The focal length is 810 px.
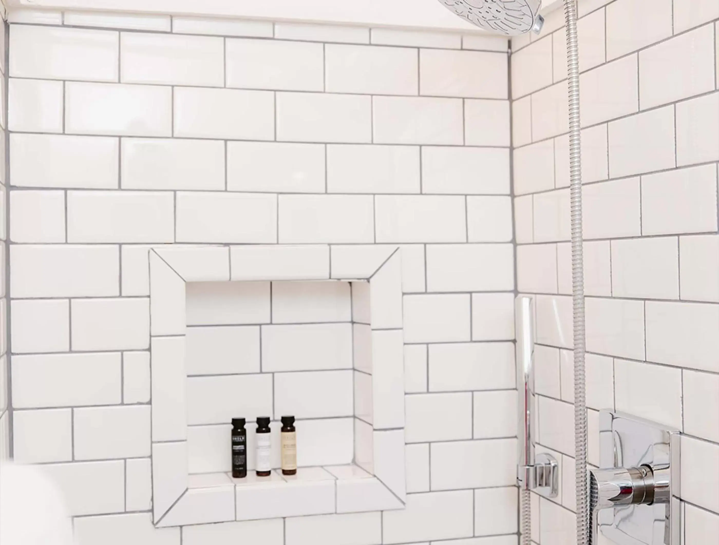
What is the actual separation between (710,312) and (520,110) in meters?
0.62

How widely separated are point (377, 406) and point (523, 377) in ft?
0.87

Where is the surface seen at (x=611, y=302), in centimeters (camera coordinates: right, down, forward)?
(38, 5, 124)

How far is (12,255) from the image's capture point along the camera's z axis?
4.35ft

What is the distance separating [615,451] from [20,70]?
111 cm

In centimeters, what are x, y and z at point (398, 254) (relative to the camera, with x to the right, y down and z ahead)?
(7, -3, 147)

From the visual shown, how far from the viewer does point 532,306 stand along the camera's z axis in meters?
1.35

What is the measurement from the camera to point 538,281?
1.47m

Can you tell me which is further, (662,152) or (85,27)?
(85,27)

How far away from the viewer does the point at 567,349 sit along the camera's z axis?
1.38m

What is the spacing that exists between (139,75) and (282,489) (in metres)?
0.75

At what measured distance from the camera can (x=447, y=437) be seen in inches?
59.2

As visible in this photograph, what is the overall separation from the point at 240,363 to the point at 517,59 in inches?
30.1

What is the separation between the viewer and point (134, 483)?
4.47 ft

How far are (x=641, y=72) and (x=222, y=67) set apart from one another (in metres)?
0.69

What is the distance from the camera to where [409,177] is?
1.49 metres

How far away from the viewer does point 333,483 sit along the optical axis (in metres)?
1.44

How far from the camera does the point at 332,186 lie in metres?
1.46

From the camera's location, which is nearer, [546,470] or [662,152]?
[662,152]

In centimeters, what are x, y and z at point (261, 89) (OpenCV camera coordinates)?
(-17, -32, 143)

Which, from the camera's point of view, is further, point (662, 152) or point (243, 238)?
point (243, 238)
